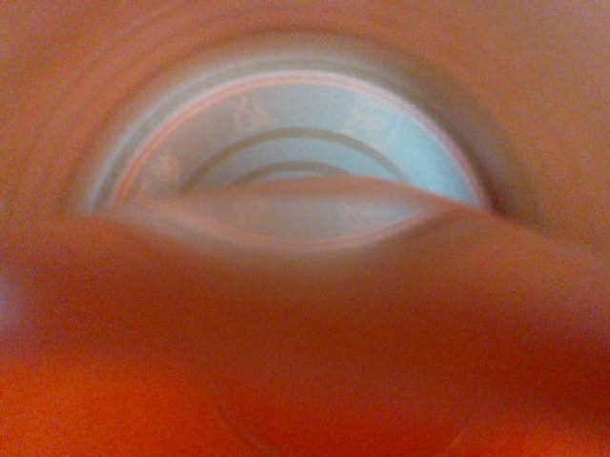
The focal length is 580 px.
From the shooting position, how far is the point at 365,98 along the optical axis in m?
0.12

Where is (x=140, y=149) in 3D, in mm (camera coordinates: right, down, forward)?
(-34, -16, 119)

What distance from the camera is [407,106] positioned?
0.12 m

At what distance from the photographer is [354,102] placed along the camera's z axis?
0.389 feet

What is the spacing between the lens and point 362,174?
12.0cm

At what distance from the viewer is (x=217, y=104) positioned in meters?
0.12

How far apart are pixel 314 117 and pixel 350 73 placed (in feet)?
0.04

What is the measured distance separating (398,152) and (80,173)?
0.210 feet

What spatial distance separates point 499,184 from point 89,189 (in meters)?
0.08

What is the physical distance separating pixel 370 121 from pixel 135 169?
1.93 inches

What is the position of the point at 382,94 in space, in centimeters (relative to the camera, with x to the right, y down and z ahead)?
(1.6, -2.8, 11.8)

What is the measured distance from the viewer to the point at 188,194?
11.9 centimetres

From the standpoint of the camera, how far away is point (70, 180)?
0.11 m

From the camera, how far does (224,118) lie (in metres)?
0.12

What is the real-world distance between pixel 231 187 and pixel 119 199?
0.02 m

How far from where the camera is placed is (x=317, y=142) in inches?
4.69

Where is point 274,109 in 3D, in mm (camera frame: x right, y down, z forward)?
(-6, -25, 119)
